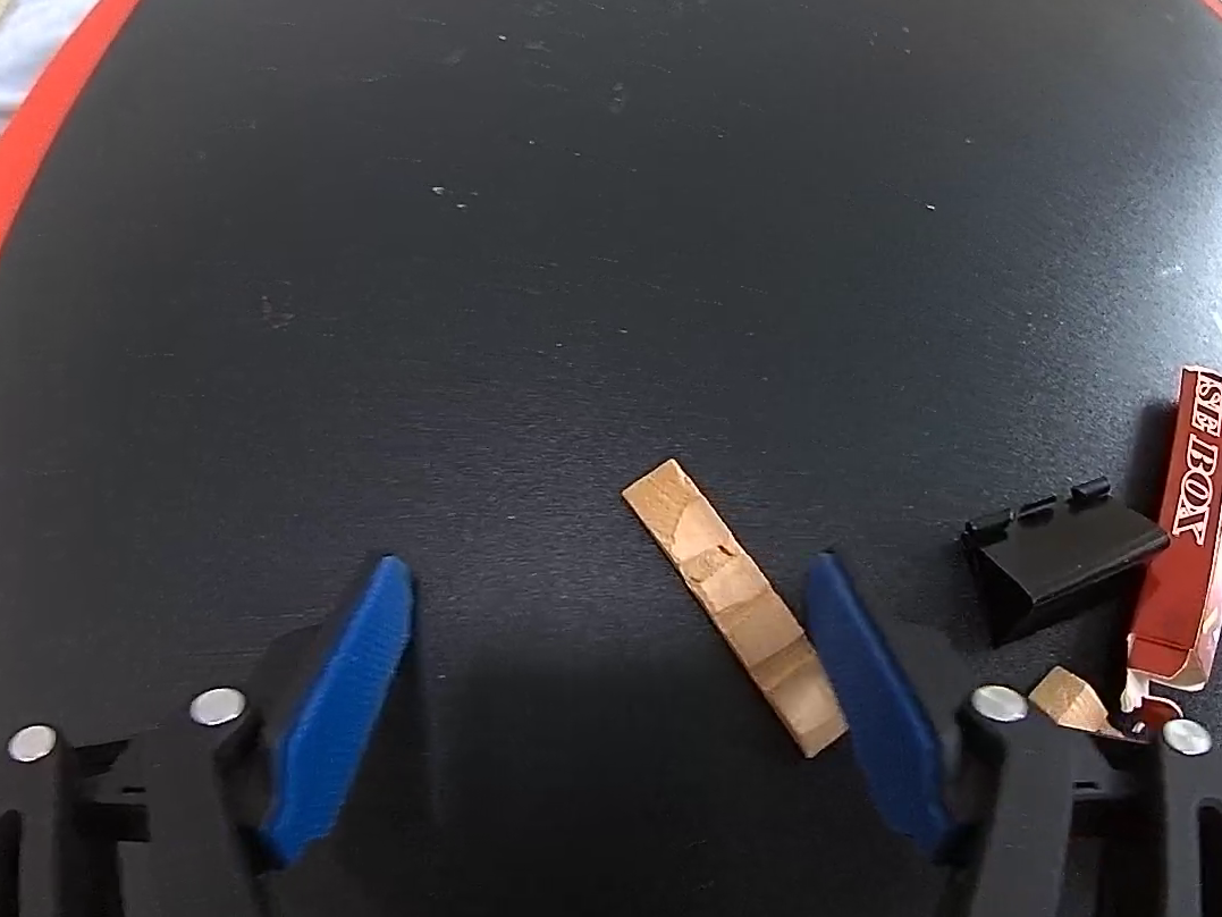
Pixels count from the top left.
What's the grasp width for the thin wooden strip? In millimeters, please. about 12 mm
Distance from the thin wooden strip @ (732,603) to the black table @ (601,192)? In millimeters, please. about 103 mm
